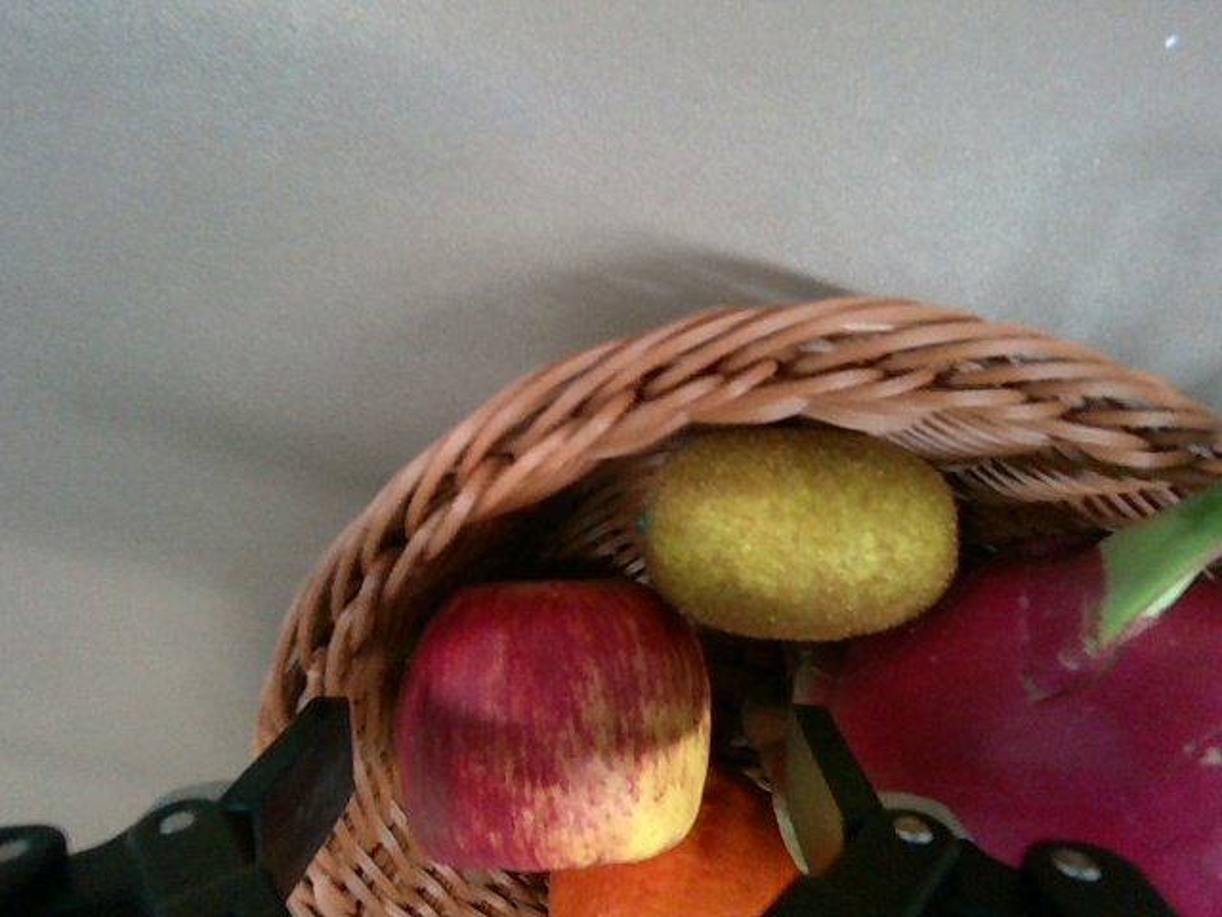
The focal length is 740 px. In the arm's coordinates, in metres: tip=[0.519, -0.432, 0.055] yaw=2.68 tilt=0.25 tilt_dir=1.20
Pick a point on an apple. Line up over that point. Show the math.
Apple: pixel (556, 723)
Going straight down, the gripper lands at: (570, 746)
Gap right in the image ≈ -0.001 m
Gap up in the image ≈ 0.021 m
Image right, in the arm's axes = (cos(yaw), sin(yaw)) = (cos(2.68), sin(2.68)) = (-0.895, 0.445)
Image up, in the arm's axes = (-sin(yaw), cos(yaw)) = (-0.445, -0.895)
Move = gap right × image right + gap up × image up = -0.001 × (-0.895, 0.445) + 0.021 × (-0.445, -0.895) = (-0.008, -0.019) m
New position = tip + move = (0.519, -0.432) + (-0.008, -0.019) = (0.511, -0.451) m
Length of the move = √((-0.008)² + (-0.019)²) = 0.021 m
Lined up already (within 0.02 m)? 0.021 ≥ 0.02, so no
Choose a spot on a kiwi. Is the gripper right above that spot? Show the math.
Kiwi: pixel (800, 530)
Going straight down, the gripper lands at: (570, 746)
Gap right in the image ≈ 0.046 m
Gap up in the image ≈ 0.054 m
Image right, in the arm's axes = (cos(yaw), sin(yaw)) = (cos(2.68), sin(2.68)) = (-0.895, 0.445)
Image up, in the arm's axes = (-sin(yaw), cos(yaw)) = (-0.445, -0.895)
Move = gap right × image right + gap up × image up = 0.046 × (-0.895, 0.445) + 0.054 × (-0.445, -0.895) = (-0.065, -0.028) m
New position = tip + move = (0.519, -0.432) + (-0.065, -0.028) = (0.454, -0.460) m
Length of the move = √((-0.065)² + (-0.028)²) = 0.071 m
Lined up (within 0.02 m)? 0.071 ≥ 0.02, so no
